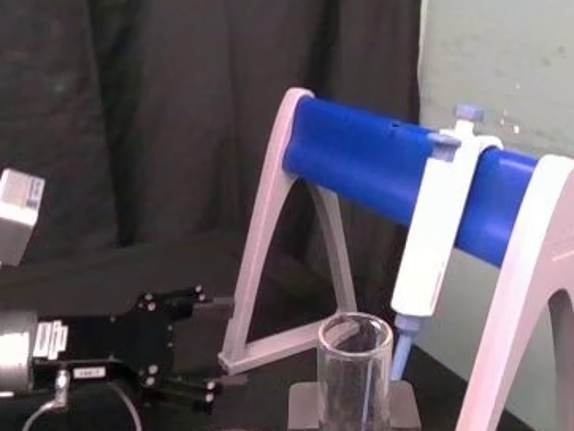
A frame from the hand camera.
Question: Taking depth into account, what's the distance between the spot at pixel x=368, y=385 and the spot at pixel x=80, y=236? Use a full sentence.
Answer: Taking depth into account, the spot at pixel x=368, y=385 and the spot at pixel x=80, y=236 are 824 mm apart.

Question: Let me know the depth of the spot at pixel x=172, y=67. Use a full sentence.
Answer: Seen from the camera, the spot at pixel x=172, y=67 lies at a depth of 874 mm.

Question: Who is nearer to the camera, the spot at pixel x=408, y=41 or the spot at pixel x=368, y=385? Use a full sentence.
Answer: The nearer to the camera, of the spot at pixel x=408, y=41 and the spot at pixel x=368, y=385, is the spot at pixel x=368, y=385.

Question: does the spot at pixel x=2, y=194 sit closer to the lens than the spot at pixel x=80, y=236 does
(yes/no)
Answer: yes

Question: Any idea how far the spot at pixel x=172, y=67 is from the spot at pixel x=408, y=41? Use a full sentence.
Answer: Measured in 3D, the distance from the spot at pixel x=172, y=67 to the spot at pixel x=408, y=41 is 369 mm.

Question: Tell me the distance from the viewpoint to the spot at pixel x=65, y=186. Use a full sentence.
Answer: Looking through the camera, the spot at pixel x=65, y=186 is about 859 mm away.

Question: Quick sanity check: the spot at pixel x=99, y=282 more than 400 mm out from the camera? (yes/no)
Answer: yes

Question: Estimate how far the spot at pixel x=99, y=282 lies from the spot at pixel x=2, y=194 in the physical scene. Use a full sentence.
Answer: The distance separating the spot at pixel x=2, y=194 and the spot at pixel x=99, y=282 is roughly 483 mm.

